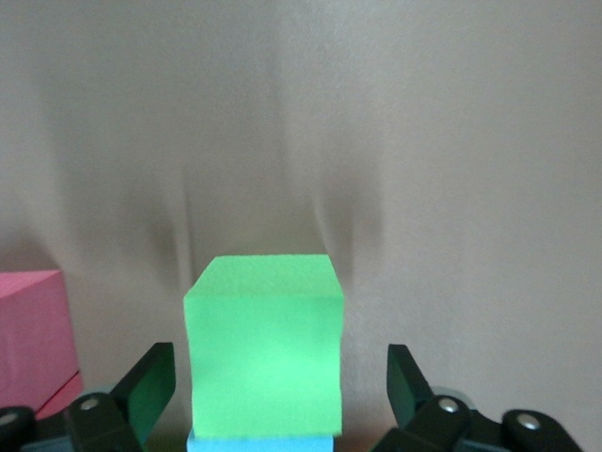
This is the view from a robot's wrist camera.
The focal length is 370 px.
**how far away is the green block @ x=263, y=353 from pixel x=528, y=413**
0.080 m

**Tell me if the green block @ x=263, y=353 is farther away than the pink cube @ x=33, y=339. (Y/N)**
N

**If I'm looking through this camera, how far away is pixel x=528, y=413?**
0.097 m

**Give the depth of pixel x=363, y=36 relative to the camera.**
0.174 m

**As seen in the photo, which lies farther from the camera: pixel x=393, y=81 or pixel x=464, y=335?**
Pixel x=464, y=335

